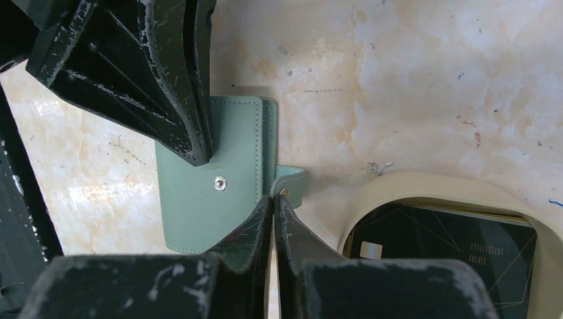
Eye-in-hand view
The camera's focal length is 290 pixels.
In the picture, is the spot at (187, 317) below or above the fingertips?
Below.
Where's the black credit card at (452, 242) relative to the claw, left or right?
Right.
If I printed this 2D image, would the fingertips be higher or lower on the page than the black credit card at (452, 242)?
Higher.
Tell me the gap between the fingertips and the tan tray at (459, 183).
0.092 metres.
